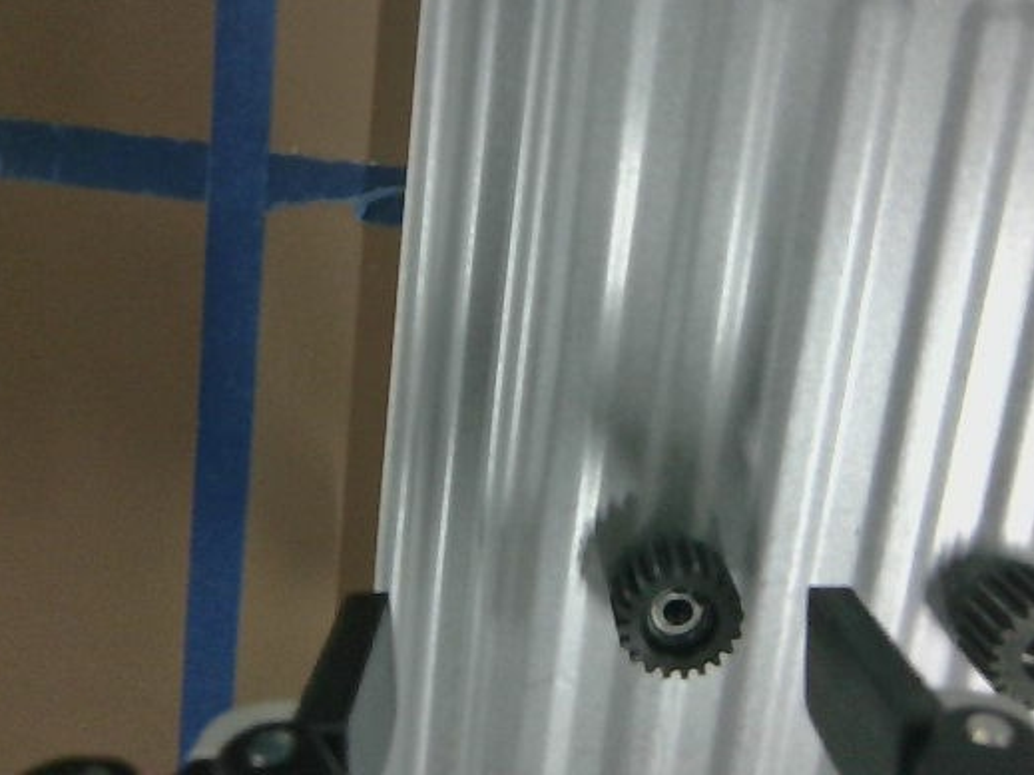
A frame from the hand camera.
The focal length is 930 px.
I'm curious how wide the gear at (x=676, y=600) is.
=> Measured across, the gear at (x=676, y=600) comes to 21mm.
